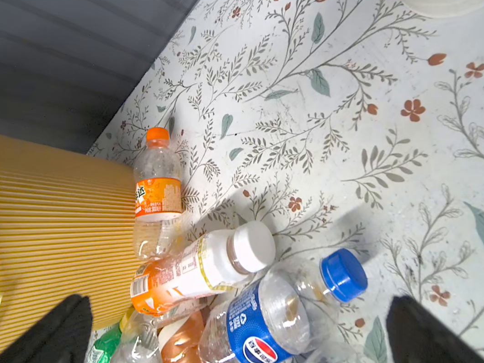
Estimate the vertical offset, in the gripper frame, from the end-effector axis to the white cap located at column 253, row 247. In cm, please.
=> down by 11.4 centimetres
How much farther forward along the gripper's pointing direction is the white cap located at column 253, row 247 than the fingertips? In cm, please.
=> approximately 13.8 centimetres
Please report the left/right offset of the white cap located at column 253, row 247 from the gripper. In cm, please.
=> right by 1.5 centimetres
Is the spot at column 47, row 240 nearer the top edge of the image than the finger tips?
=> yes
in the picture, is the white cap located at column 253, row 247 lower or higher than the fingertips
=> higher
